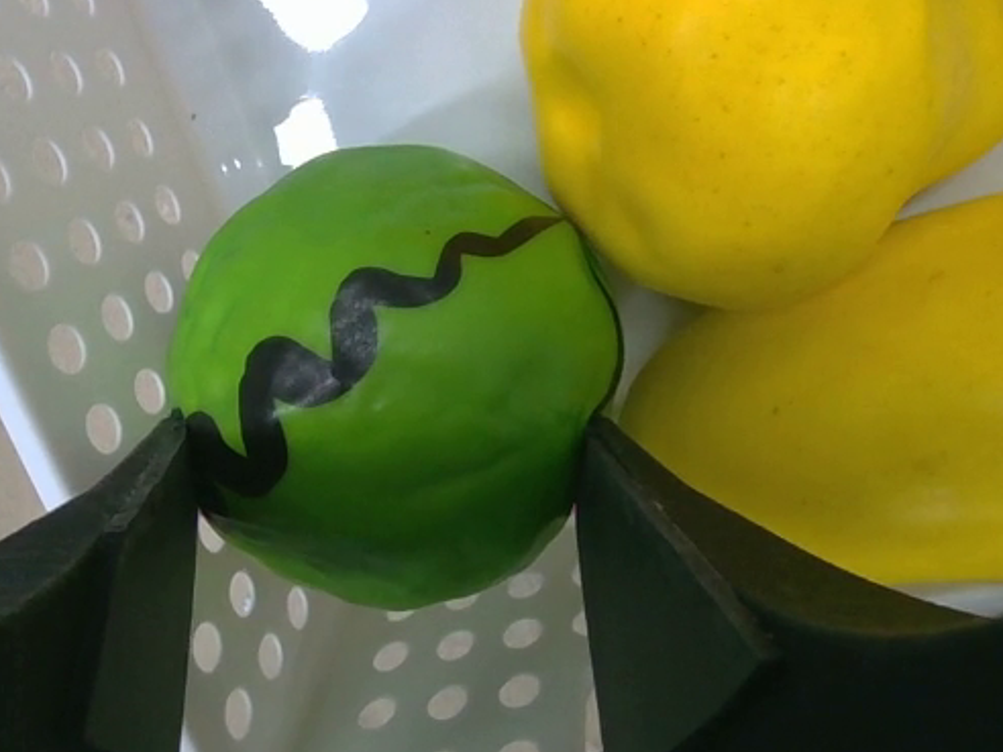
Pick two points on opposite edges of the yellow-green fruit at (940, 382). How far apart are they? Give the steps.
Real span ~ 5.9 cm
Edges: (935, 212), (946, 580)
Apparent span = sqrt((946 - 935)**2 + (580 - 212)**2) = 368 px
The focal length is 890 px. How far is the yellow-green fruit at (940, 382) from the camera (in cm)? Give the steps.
Depth = focal length * real span / apparent span = 890 * 5.9 / 368 = 14.3 cm
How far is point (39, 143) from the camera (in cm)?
15.3
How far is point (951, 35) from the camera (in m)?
0.128
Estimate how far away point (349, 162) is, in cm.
14.0
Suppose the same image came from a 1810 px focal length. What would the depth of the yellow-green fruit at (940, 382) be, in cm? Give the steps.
Depth = focal length * real span / apparent span = 1810 * 5.9 / 368 = 29.0 cm
